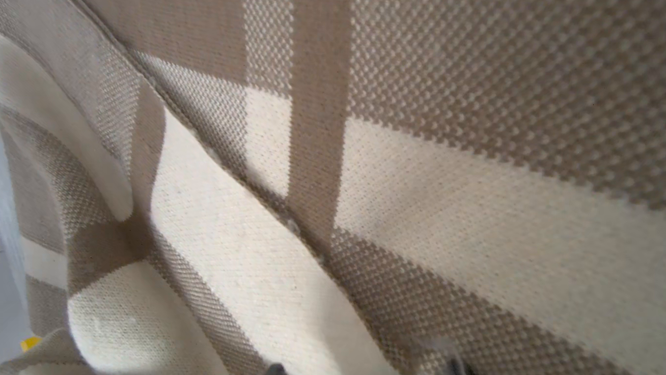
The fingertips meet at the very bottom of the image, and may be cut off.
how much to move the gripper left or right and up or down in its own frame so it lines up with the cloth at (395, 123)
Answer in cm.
0.5 right; 6.4 up
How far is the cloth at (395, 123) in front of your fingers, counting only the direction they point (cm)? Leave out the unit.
1.4
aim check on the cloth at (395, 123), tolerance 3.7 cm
No
